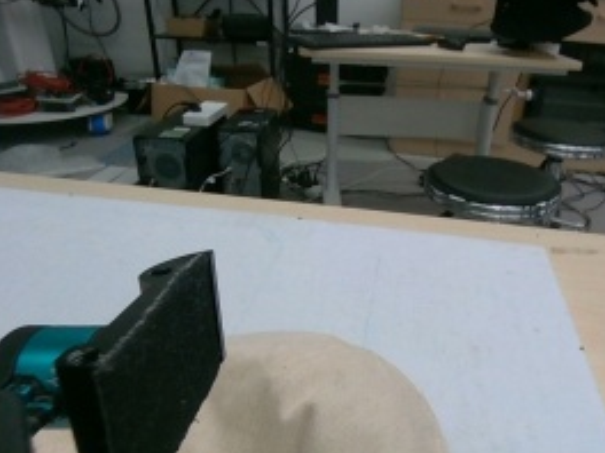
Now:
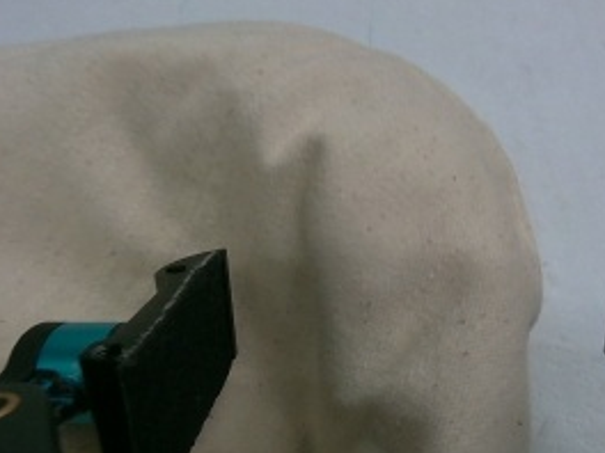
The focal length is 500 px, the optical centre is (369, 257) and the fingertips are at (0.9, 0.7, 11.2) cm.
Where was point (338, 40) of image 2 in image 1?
[332, 344]
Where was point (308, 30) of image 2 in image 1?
[315, 339]
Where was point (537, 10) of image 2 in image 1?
[486, 306]
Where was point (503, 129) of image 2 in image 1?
[451, 393]
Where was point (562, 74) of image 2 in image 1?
[501, 351]
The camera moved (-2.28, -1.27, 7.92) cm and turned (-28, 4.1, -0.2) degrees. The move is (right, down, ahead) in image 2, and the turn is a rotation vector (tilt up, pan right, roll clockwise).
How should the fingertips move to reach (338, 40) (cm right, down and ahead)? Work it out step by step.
In image 1: (332, 344)
Lens distortion: small
Without the rotation = (332, 344) rotated by (28, -4.1, 0.2) degrees = (293, 93)
Shift in y = 93 - 40 = 53 px
Pixels from centre = 93 - 257 = -164 px
Depth = (focal length · move down - pixels from centre · move ahead) / shift = (500 · (-1.27) - (-164) · 7.92) / 53 = (-635 - (-1298.88)) / 53 = 663.88 / 53 = 12.5 cm
Right of the camera = (x - centre x) · depth / focal length = (338 - 369) · 12.5 / 500 = -0.8 cm
Down from the camera = (y - centre y) · depth / focal length = (40 - 257) · 12.5 / 500 = -5.4 cm
Offset = (right, down, depth) - fingertips = (-0.8, -5.4, 12.5) - (0.9, 0.7, 11.2) = (-1.7, -6.1, 1.3) cm
If I closed now, would that point be between the fingertips? no
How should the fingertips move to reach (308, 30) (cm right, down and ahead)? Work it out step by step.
In image 1: (315, 339)
Lens distortion: small
Without the rotation = (315, 339) rotated by (28, -4.1, 0.2) degrees = (275, 87)
Shift in y = 87 - 30 = 57 px
Pixels from centre = 87 - 257 = -170 px
Depth = (focal length · move down - pixels from centre · move ahead) / shift = (500 · (-1.27) - (-170) · 7.92) / 57 = (-635 - (-1346.4)) / 57 = 711.4 / 57 = 12.5 cm
Right of the camera = (x - centre x) · depth / focal length = (308 - 369) · 12.5 / 500 = -1.5 cm
Down from the camera = (y - centre y) · depth / focal length = (30 - 257) · 12.5 / 500 = -5.7 cm
Offset = (right, down, depth) - fingertips = (-1.5, -5.7, 12.5) - (0.9, 0.7, 11.2) = (-2.4, -6.4, 1.3) cm
If I closed now, would that point be between the fingertips? no
